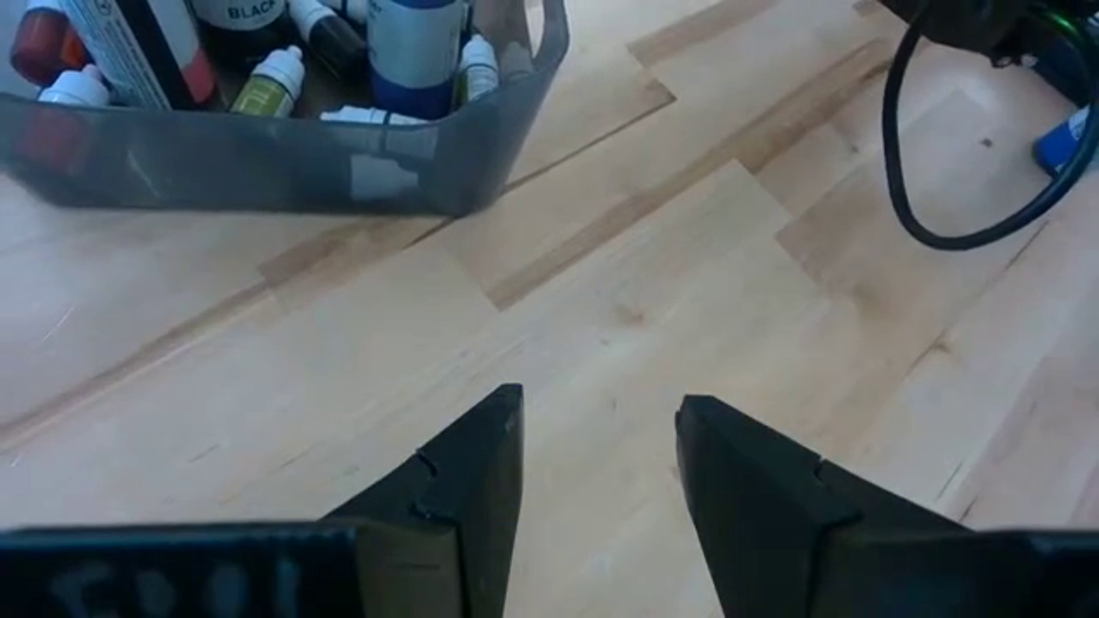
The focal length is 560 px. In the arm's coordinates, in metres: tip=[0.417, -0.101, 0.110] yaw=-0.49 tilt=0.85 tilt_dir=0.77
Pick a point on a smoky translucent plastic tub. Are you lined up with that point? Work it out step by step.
Smoky translucent plastic tub: pixel (97, 157)
Where the gripper would land if lowered straight down: (493, 485)
Error right in the picture ≈ -0.137 m
Error up in the picture ≈ 0.090 m
Picture right, in the arm's axes = (cos(yaw), sin(yaw)) = (cos(-0.49), sin(-0.49)) = (0.882, -0.471)
Picture up, in the arm's axes = (-sin(yaw), cos(yaw)) = (0.471, 0.882)
Move = error right · picture right + error up · picture up = -0.137 · (0.882, -0.471) + 0.090 · (0.471, 0.882) = (-0.078, 0.144) m
Goal = tip + move = (0.417, -0.101) + (-0.078, 0.144) = (0.339, 0.043) m
Distance to move = √((-0.078)² + 0.144²) = 0.164 m
Lined up (within 0.02 m)? 0.164 ≥ 0.02, so no
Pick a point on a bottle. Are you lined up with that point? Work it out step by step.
Bottle: pixel (268, 95)
Where the gripper would land if lowered straight down: (493, 485)
Error right in the picture ≈ -0.097 m
Error up in the picture ≈ 0.137 m
Picture right, in the arm's axes = (cos(yaw), sin(yaw)) = (cos(-0.49), sin(-0.49)) = (0.882, -0.471)
Picture up, in the arm's axes = (-sin(yaw), cos(yaw)) = (0.471, 0.882)
Move = error right · picture right + error up · picture up = -0.097 · (0.882, -0.471) + 0.137 · (0.471, 0.882) = (-0.021, 0.167) m
Goal = tip + move = (0.417, -0.101) + (-0.021, 0.167) = (0.396, 0.066) m
Distance to move = √((-0.021)² + 0.167²) = 0.168 m
Lined up (within 0.02 m)? 0.168 ≥ 0.02, so no
